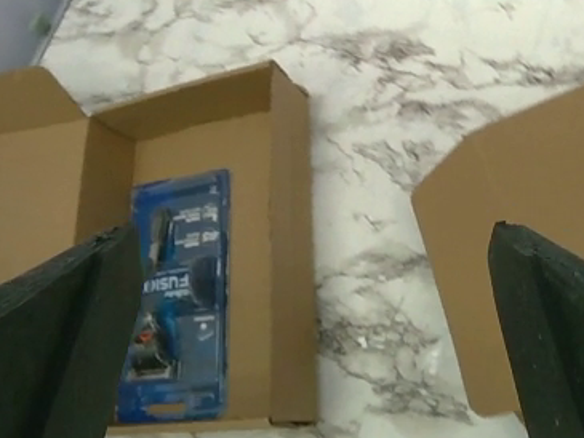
What lateral offset do the fingertips have to make up to be aligned with the blue razor pack at (175, 370)?
Answer: The arm's lateral step to align the jaws with the blue razor pack at (175, 370) is 11.9 cm left.
what's the forward distance to the blue razor pack at (175, 370) from the fingertips along the tool axis
Answer: Along where the gripper points, the separation between its tips and the blue razor pack at (175, 370) is 10.7 cm.
